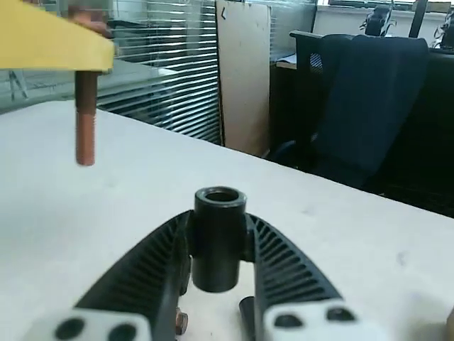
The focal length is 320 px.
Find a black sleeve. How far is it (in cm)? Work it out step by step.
Location: (218, 238)
Opposite edges: (217, 186), (217, 293)
Size in the image = 293 − 186 = 107 px
Real size ≈ 4.1 cm
Depth = focal length × real size / size in the image = 320 × 4.1 / 107 = 12.3 cm
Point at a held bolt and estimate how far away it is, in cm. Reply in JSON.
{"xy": [86, 121], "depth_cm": 15.8}
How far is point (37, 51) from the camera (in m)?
0.104
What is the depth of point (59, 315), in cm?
7.4
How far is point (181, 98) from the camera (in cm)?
112.1
